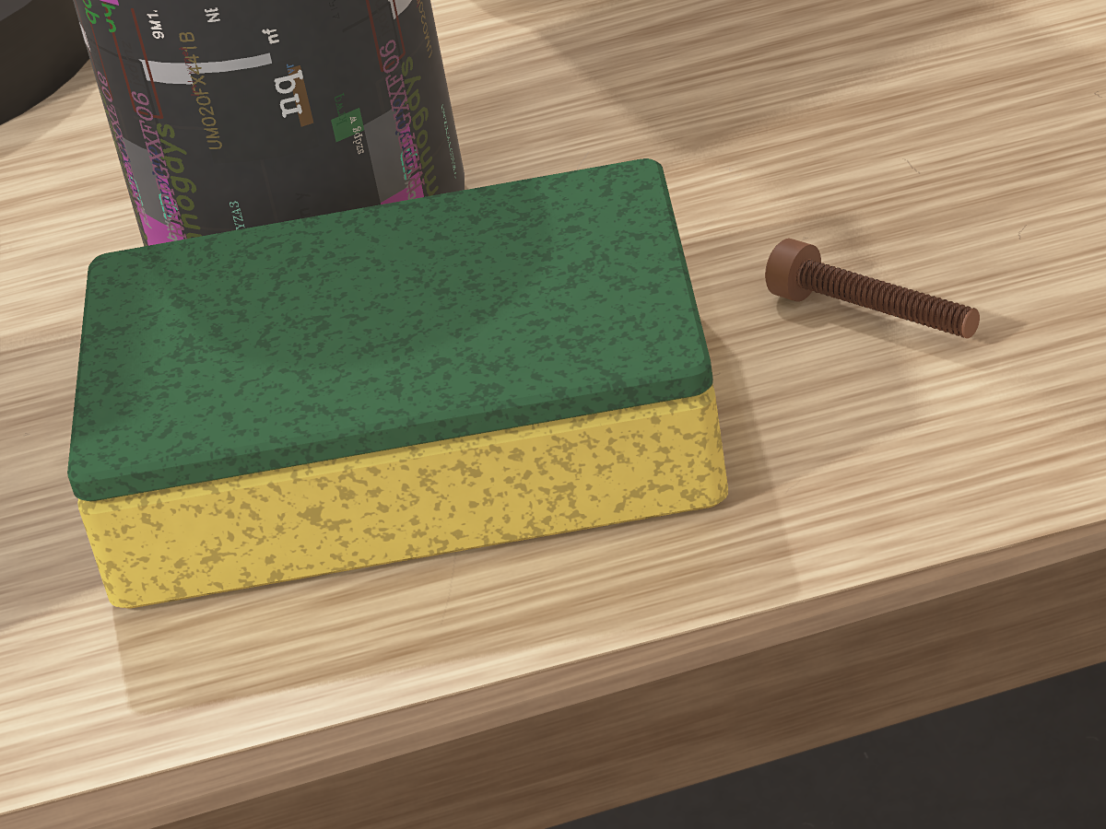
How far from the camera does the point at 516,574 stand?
0.448 metres

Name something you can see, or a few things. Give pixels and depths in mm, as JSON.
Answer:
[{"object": "bolt", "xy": [809, 274], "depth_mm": 495}]

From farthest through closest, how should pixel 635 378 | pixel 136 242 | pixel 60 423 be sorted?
pixel 136 242
pixel 60 423
pixel 635 378

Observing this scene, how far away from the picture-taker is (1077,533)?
1.427 feet

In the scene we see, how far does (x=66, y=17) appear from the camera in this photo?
0.617 metres

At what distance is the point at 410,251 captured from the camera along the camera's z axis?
0.477 metres

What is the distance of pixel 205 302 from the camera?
47.4 centimetres

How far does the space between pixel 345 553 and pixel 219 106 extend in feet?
0.320

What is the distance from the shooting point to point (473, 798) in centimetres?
42.9

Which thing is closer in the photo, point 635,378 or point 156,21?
point 635,378

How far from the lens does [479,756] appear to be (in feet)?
1.390

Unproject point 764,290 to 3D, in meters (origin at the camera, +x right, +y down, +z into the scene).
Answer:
(0.042, -0.024, 0.506)

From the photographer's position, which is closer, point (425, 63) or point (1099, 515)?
point (1099, 515)

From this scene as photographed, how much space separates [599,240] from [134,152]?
0.103 metres

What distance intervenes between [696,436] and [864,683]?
5.1cm

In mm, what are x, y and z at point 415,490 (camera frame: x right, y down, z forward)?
(-24, 13, 444)

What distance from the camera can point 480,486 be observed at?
44.5cm

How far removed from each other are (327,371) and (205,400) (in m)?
0.022
